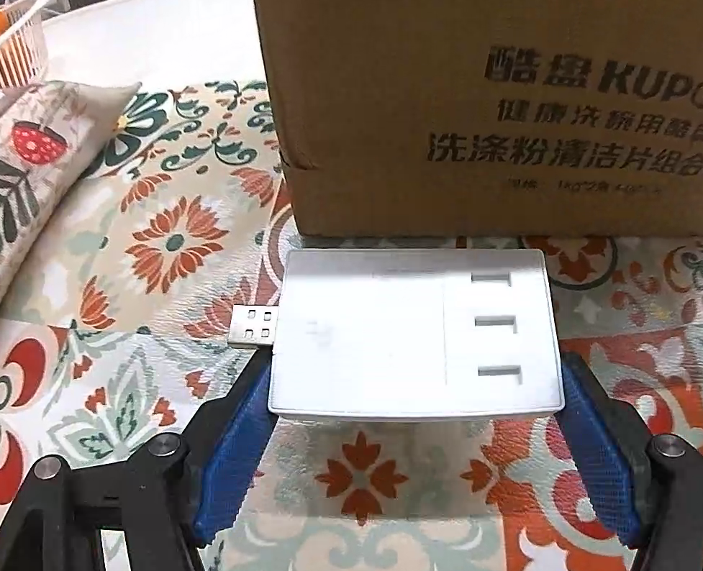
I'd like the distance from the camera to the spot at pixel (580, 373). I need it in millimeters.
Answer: The spot at pixel (580, 373) sits about 93 millimeters away.
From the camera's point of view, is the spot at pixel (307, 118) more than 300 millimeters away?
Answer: No.
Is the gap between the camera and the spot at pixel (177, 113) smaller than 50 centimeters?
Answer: Yes.
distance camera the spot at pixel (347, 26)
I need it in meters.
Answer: The depth is 0.104 meters.
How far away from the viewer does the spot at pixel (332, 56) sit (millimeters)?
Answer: Its depth is about 113 millimeters.
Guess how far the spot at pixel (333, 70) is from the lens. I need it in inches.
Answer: Looks like 4.6 inches.
